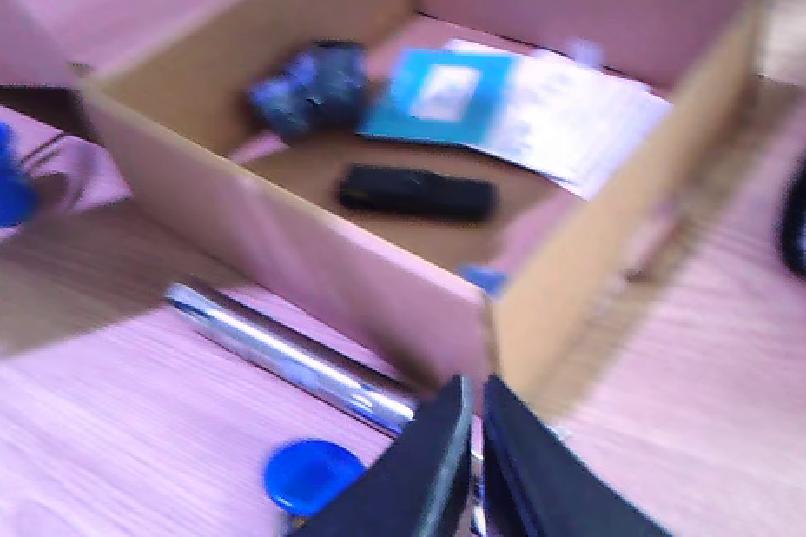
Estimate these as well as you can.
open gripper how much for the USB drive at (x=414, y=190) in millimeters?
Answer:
22
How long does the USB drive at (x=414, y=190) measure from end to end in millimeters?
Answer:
71
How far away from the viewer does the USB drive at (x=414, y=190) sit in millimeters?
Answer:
337
